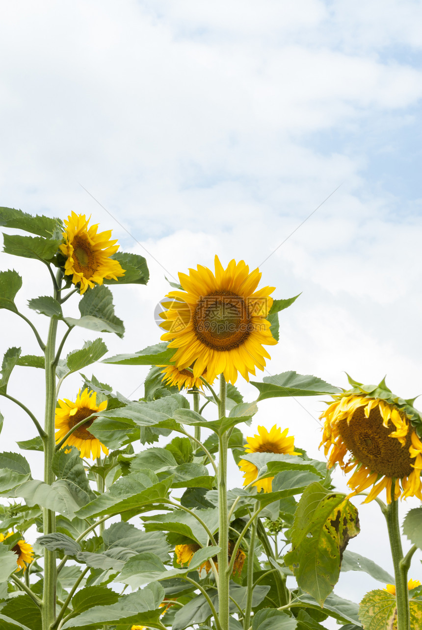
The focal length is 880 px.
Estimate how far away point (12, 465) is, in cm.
172.8
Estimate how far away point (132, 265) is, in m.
1.91
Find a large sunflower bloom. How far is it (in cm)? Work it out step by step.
Pixel: (219, 321)
Edges: (214, 378), (218, 257)
Size in pixels = √((218 - 214)² + (378 - 257)²) = 121 px
Actual size ≈ 21.7 cm
Distance = focal length × actual size / size in pixels = 880 × 21.7 / 121 = 157.8 cm
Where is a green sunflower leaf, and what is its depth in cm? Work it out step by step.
Pixel: (320, 539)
Edges: (312, 595), (329, 491)
Size in pixels = √((329 - 312)² + (595 - 491)²) = 105 px
Actual size ≈ 16.8 cm
Distance = focal length × actual size / size in pixels = 880 × 16.8 / 105 = 140.8 cm
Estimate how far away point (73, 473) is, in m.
1.70
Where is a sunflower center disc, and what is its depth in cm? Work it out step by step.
Pixel: (377, 444)
Edges: (345, 418), (410, 473)
Size in pixels = √((410 - 345)² + (473 - 418)²) = 85 px
Actual size ≈ 12.8 cm
Distance = focal length × actual size / size in pixels = 880 × 12.8 / 85 = 132.5 cm
